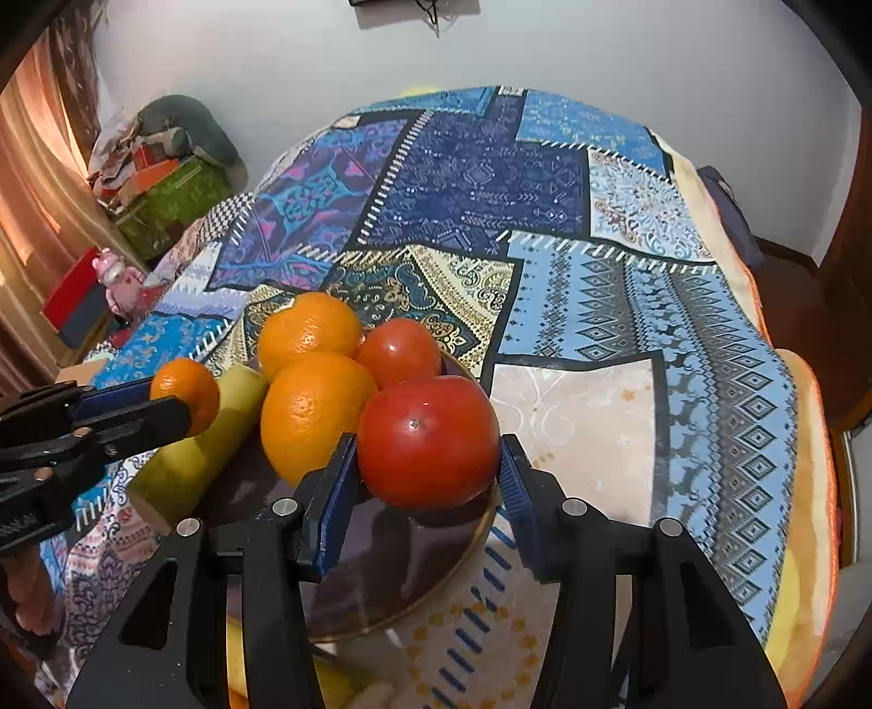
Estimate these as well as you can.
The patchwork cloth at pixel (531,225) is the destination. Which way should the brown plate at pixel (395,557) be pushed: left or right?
Right.
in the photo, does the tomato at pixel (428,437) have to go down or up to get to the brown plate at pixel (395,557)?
Down.
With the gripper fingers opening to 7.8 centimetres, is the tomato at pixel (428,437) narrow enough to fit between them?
Yes.
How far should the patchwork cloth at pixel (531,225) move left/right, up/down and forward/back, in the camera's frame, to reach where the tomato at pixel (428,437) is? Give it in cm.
8.9 centimetres to the left / 13.7 centimetres down / 16.6 centimetres back.
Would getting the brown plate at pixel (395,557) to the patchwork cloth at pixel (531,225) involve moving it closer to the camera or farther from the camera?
Farther.
